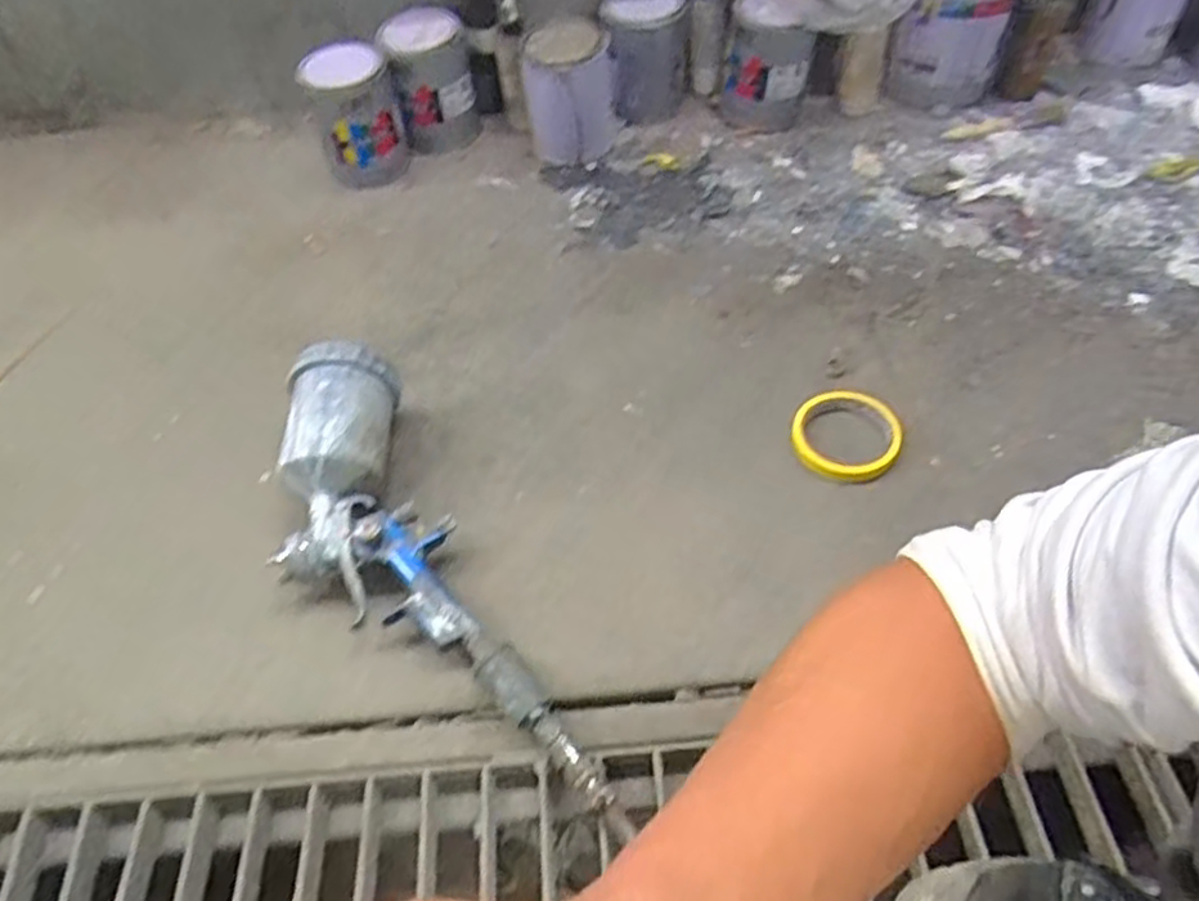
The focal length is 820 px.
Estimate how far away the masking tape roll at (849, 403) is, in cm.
74.6
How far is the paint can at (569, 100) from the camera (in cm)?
100.7
